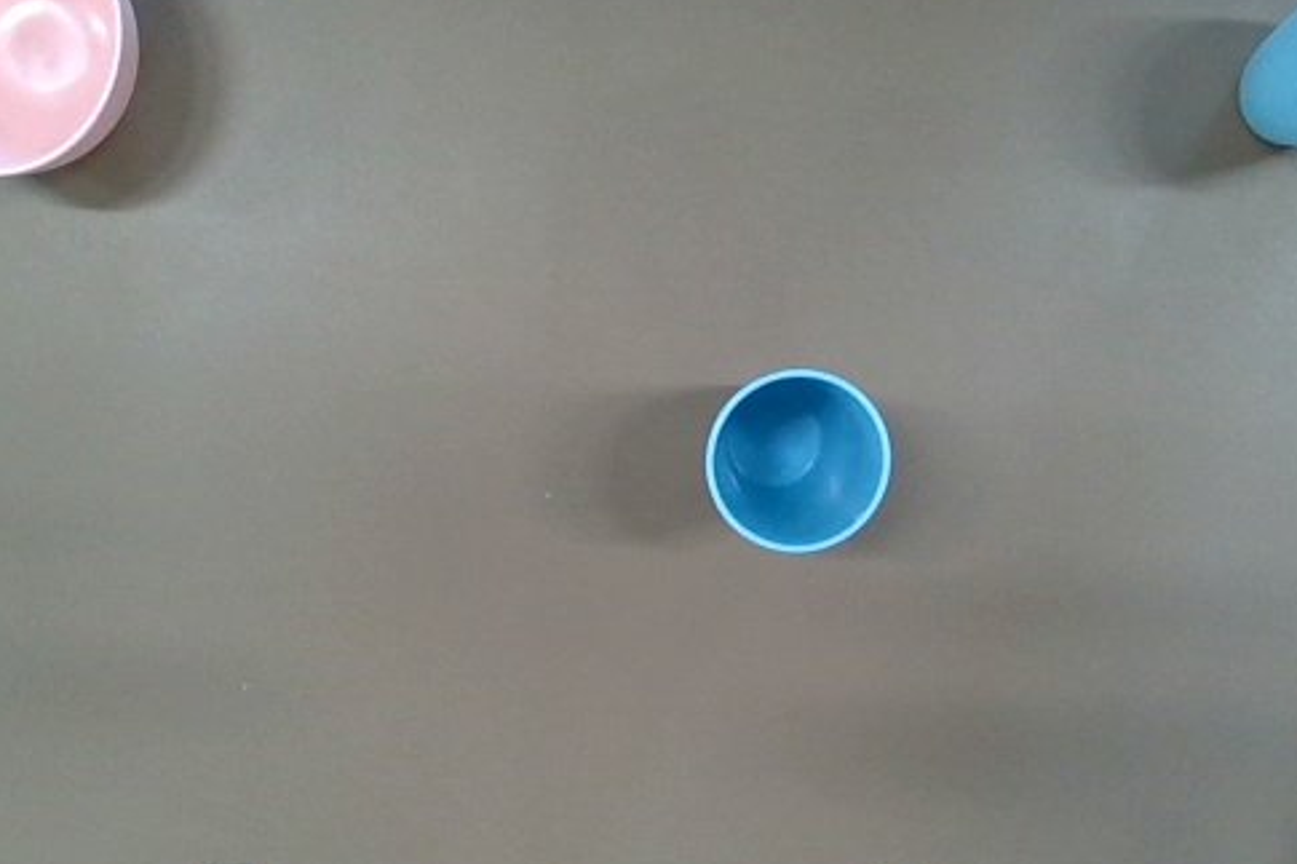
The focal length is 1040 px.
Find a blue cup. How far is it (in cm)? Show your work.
Position in the image: (800, 450)
Edge pixels: (798, 370), (798, 552)
Span in the image = 552 − 370 = 182 px
True span ≈ 8.7 cm
Distance = focal length × true span ÷ span in the image = 1040 × 8.7 ÷ 182 = 49.7 cm
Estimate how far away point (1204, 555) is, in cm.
55.0
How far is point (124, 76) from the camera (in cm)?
48.9
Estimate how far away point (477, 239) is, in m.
0.534
